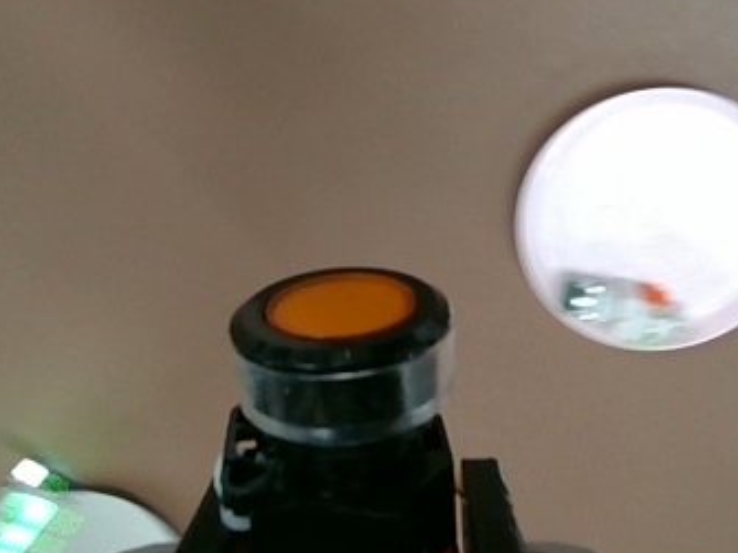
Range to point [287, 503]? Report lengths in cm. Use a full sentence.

In this image, the depth of point [287, 503] is roughly 13 cm.

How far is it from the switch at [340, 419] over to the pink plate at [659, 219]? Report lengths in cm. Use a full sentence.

The real-world distance between the switch at [340, 419] and the pink plate at [659, 219] is approximately 49 cm.

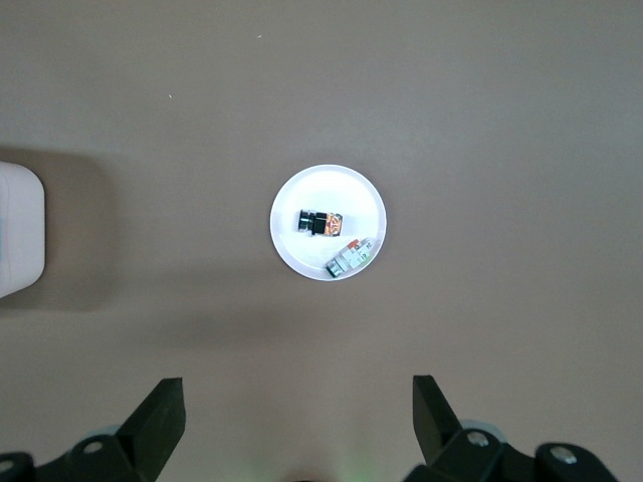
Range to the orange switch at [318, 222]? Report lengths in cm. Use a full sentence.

In this image, the depth of the orange switch at [318, 222] is roughly 61 cm.

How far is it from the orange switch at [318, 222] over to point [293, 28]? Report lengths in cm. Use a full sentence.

The real-world distance between the orange switch at [318, 222] and point [293, 28] is approximately 30 cm.

